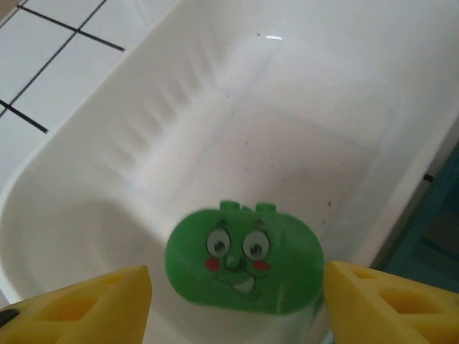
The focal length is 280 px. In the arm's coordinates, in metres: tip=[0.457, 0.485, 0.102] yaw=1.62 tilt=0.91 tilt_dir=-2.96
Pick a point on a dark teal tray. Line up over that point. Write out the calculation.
Dark teal tray: pixel (430, 237)
Spot straight below the gripper: (242, 283)
Offset right in the image ≈ 0.097 m
Offset up in the image ≈ 0.024 m
Image right, in the arm's axes = (cos(yaw), sin(yaw)) = (cos(1.62), sin(1.62)) = (-0.049, 0.999)
Image up, in the arm's axes = (-sin(yaw), cos(yaw)) = (-0.999, -0.049)
Move = offset right × image right + offset up × image up = 0.097 × (-0.049, 0.999) + 0.024 × (-0.999, -0.049) = (-0.029, 0.096) m
Target = tip + move = (0.457, 0.485) + (-0.029, 0.096) = (0.428, 0.581) m
Distance to move = √((-0.029)² + 0.096²) = 0.100 m
Lined up before the move (within 0.02 m)? 0.100 ≥ 0.02, so no
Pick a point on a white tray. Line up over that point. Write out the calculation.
White tray: pixel (301, 107)
Spot straight below the gripper: (242, 283)
Offset right in the image ≈ 0.039 m
Offset up in the image ≈ 0.120 m
Image right, in the arm's axes = (cos(yaw), sin(yaw)) = (cos(1.62), sin(1.62)) = (-0.049, 0.999)
Image up, in the arm's axes = (-sin(yaw), cos(yaw)) = (-0.999, -0.049)
Move = offset right × image right + offset up × image up = 0.039 × (-0.049, 0.999) + 0.120 × (-0.999, -0.049) = (-0.122, 0.033) m
Target = tip + move = (0.457, 0.485) + (-0.122, 0.033) = (0.335, 0.518) m
Distance to move = √((-0.122)² + 0.033²) = 0.126 m
Lined up before the move (within 0.02 m)? 0.126 ≥ 0.02, so no
